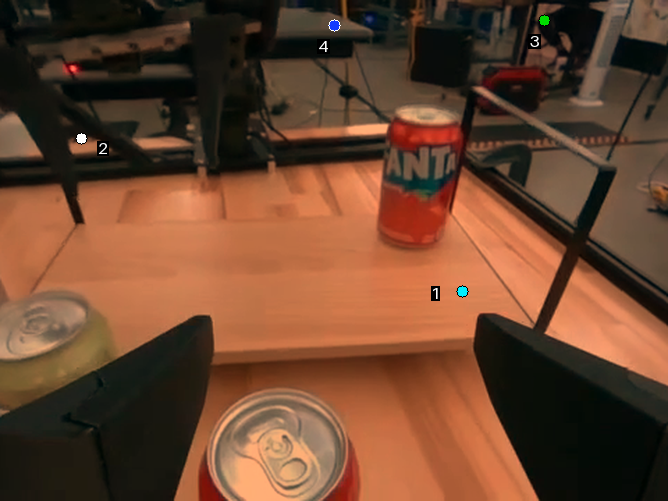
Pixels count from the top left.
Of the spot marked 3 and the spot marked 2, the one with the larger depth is the spot marked 3.
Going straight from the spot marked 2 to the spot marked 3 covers four hundred thirty-five centimetres.
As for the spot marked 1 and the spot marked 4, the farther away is the spot marked 4.
